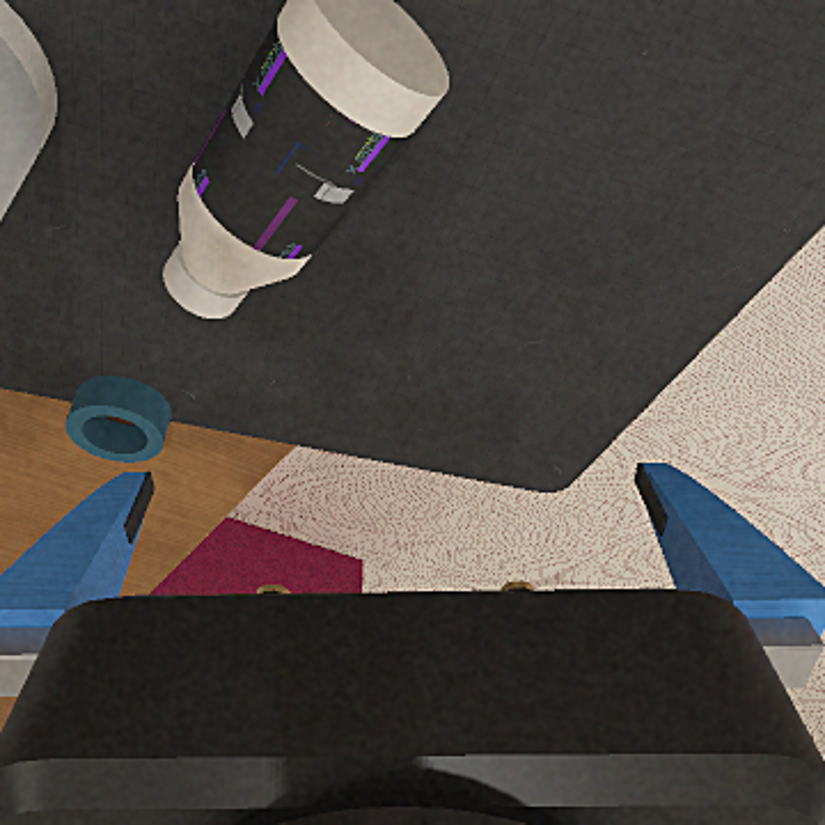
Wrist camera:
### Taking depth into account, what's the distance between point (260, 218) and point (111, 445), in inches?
8

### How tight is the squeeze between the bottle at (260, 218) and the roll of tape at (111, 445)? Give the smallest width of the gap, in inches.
4

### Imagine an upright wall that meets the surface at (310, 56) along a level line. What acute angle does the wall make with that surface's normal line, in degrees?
39

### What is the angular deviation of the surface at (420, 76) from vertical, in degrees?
0

